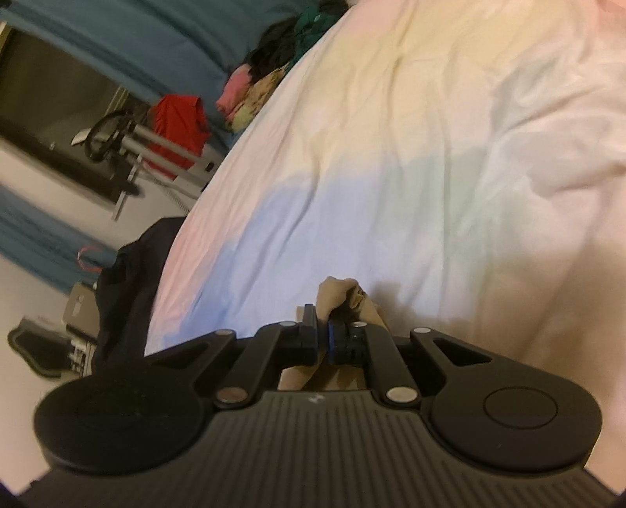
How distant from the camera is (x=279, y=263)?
0.914 feet

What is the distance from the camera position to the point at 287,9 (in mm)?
1119

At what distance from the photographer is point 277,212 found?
30.8 centimetres

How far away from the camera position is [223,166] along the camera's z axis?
1.783 feet

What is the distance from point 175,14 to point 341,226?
1.481 m

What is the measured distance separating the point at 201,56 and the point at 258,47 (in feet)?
0.992

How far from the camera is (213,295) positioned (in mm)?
348

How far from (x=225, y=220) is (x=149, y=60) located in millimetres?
1234

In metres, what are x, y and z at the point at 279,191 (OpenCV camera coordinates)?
(-0.042, -0.058, 0.319)

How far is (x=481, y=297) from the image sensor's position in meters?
0.132

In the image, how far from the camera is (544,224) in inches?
4.60

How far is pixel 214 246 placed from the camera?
0.419 meters

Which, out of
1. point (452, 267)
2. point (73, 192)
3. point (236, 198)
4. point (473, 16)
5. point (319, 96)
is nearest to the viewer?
point (452, 267)

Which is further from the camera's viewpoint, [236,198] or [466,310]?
[236,198]

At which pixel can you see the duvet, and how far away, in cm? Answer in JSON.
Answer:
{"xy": [391, 176], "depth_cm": 21.8}

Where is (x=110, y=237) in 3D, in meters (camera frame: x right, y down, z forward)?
(-1.369, -0.038, 1.563)

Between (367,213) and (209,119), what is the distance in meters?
1.311

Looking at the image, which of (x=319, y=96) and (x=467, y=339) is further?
(x=319, y=96)
